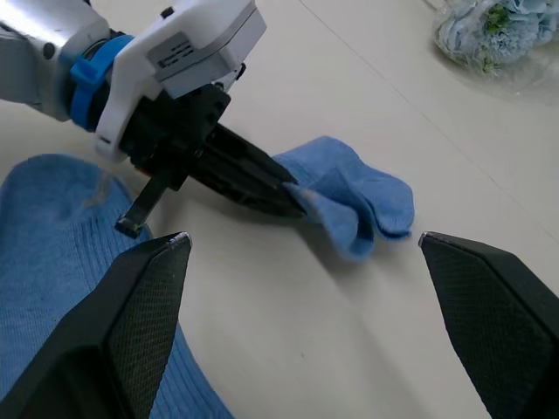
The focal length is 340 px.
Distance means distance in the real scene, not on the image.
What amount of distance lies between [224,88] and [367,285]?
144 mm

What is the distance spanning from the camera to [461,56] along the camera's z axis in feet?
1.270

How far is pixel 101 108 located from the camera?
0.531 ft

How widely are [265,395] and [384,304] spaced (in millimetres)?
85

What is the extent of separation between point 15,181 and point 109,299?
18.2 centimetres

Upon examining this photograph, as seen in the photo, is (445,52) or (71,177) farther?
(445,52)

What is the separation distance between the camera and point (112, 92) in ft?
0.484

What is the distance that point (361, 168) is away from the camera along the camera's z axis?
0.781 feet

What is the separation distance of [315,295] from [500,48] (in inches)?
14.35

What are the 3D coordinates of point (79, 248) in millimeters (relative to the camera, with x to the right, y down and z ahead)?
(-107, 22, 181)

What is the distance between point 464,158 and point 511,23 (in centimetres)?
18.0

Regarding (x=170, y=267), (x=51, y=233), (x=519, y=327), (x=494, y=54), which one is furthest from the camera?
(x=494, y=54)

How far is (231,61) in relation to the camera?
127mm

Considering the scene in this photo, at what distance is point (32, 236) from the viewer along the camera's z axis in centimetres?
18.0

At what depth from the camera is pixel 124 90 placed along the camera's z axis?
145 millimetres

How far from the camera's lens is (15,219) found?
0.603 ft

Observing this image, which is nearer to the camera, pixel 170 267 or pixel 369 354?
pixel 170 267

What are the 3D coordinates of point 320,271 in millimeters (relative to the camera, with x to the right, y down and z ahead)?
(24, 38, 203)

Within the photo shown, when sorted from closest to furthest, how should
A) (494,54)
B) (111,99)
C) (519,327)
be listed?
1. (519,327)
2. (111,99)
3. (494,54)

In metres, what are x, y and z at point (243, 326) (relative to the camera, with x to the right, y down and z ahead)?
(-0.019, 0.061, 0.174)

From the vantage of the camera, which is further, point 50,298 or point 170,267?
point 50,298

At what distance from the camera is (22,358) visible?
146mm

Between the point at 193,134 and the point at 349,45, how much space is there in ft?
0.935
